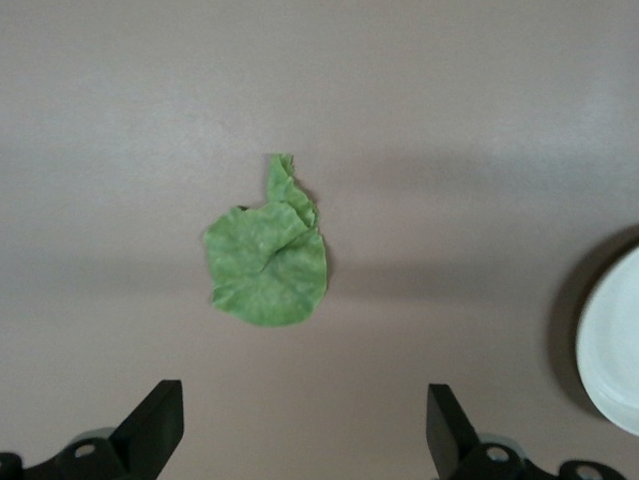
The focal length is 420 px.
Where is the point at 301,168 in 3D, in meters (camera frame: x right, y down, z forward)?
(-0.015, -0.058, 0.341)

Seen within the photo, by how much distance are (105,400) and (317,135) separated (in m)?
0.31

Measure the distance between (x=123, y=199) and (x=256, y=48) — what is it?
0.536ft

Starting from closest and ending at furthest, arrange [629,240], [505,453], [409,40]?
[505,453]
[409,40]
[629,240]

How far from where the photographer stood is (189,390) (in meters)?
0.38

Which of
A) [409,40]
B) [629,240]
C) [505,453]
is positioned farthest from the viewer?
[629,240]

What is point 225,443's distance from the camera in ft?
1.29

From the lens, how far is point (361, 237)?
35.1 cm

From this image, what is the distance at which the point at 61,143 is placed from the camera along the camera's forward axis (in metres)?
0.34

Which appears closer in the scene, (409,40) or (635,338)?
(409,40)

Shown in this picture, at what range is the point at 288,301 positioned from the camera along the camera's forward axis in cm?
35.7

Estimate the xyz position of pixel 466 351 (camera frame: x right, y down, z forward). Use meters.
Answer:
(0.133, 0.101, 0.370)

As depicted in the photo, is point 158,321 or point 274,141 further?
point 158,321

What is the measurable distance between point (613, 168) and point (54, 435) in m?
0.56

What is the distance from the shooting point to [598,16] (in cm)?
31.4

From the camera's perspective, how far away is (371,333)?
368 mm

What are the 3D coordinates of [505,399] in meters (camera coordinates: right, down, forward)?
(0.174, 0.149, 0.379)

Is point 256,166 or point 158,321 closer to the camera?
point 256,166

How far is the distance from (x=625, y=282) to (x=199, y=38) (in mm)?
401

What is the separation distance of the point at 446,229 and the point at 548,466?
26.2cm

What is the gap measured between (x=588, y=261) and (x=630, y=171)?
8.2 centimetres

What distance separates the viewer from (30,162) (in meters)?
0.34

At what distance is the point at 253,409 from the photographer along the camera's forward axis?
0.39 metres
